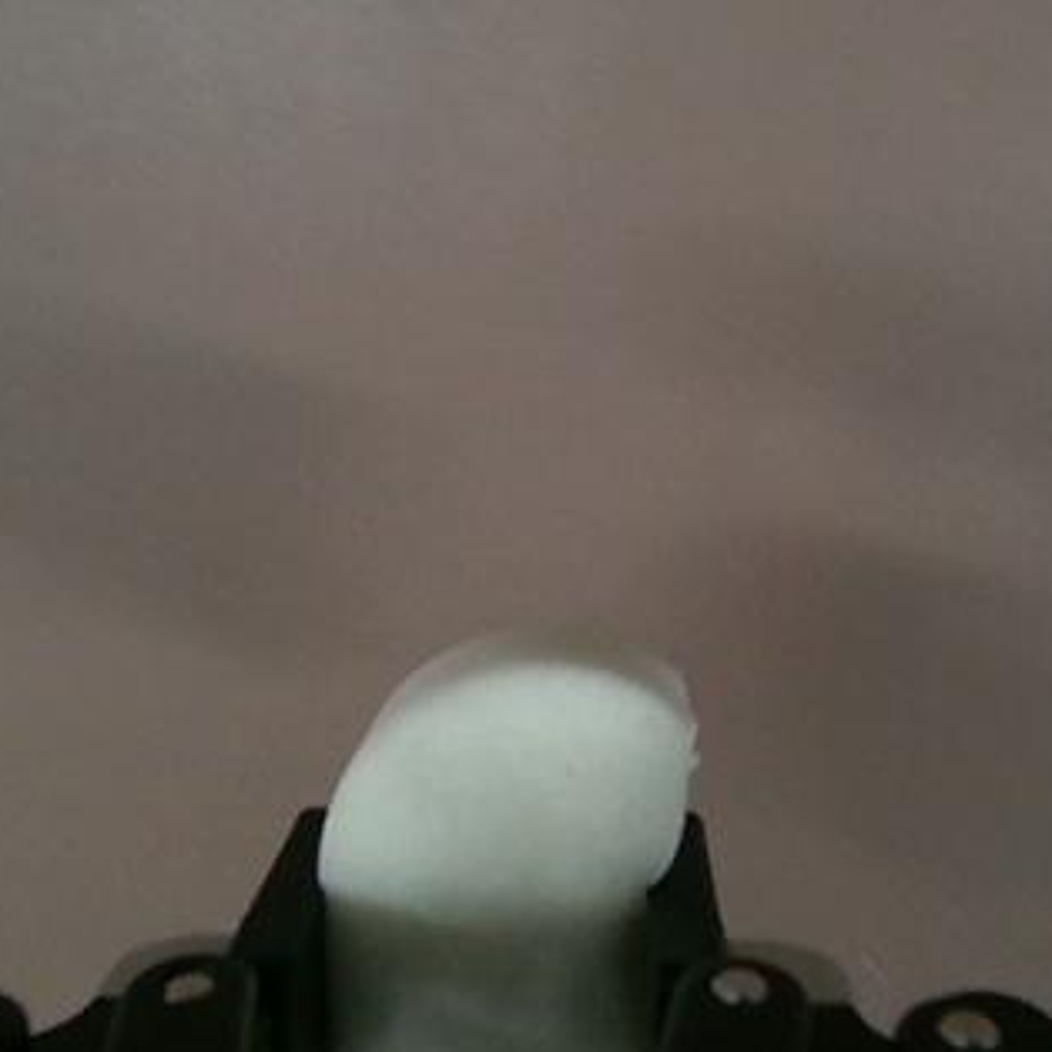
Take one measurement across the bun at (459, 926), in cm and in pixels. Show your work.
Actual size ~ 3.3 cm
Endpoints: (326, 902), (626, 957)
Size in pixels = sqrt((626 - 326)**2 + (957 - 902)**2) = 305 px
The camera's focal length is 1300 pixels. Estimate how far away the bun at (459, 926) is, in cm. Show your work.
Depth = focal length * actual size / size in pixels = 1300 * 3.3 / 305 = 14.1 cm
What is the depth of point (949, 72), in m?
0.247
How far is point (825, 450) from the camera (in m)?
0.265
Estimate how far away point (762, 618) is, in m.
0.274
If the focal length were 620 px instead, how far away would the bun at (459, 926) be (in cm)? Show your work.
Depth = focal length * actual size / size in pixels = 620 * 3.3 / 305 = 6.7 cm
